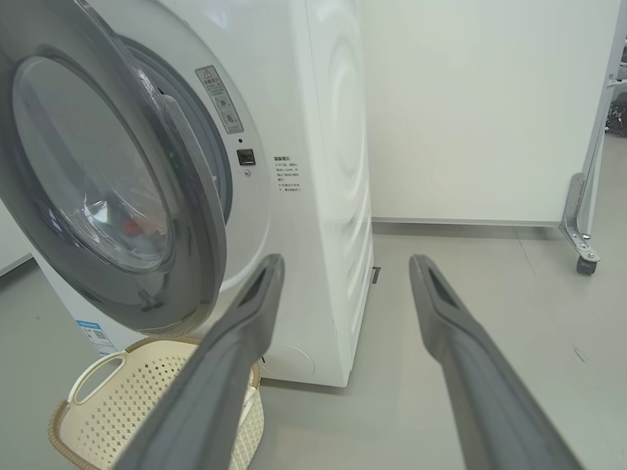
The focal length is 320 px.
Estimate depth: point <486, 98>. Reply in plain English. That's 82.1cm.
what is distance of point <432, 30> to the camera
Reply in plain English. Around 78.6cm.
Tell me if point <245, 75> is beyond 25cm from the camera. Yes
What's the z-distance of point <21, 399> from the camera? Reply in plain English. I'd say 69.7cm.
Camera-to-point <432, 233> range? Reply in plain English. It's roughly 111.1cm from the lens.
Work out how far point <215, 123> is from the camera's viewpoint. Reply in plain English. I'd estimate 41.9cm.
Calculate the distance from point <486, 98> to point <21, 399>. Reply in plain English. Somewhere around 130.5cm.
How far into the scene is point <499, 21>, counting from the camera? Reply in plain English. Depth: 73.7cm.
